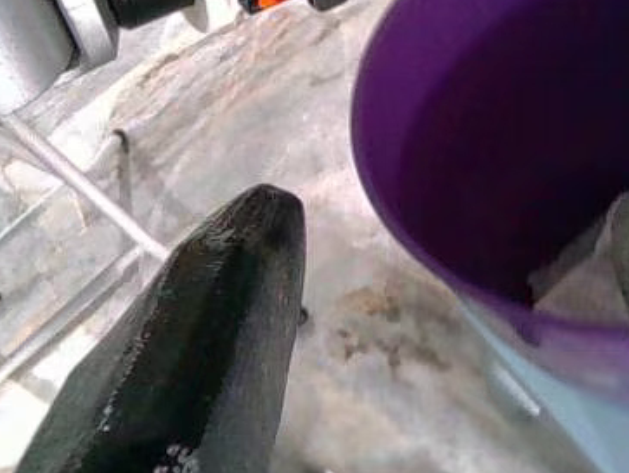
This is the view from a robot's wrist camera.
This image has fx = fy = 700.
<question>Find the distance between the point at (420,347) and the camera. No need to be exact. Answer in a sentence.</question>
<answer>I'd say 93 cm.</answer>
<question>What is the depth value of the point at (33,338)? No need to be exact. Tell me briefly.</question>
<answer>Estimated at 124 cm.</answer>
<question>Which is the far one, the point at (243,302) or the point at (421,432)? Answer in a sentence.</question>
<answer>The point at (421,432) is further.</answer>
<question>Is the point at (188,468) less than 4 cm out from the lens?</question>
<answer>No.</answer>
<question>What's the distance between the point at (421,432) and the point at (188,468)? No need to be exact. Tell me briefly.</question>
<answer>Straight line: 86 cm.</answer>
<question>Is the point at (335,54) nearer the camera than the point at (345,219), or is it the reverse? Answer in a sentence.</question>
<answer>That would be the point at (345,219).</answer>
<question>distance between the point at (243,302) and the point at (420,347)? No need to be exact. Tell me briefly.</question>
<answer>~88 cm</answer>
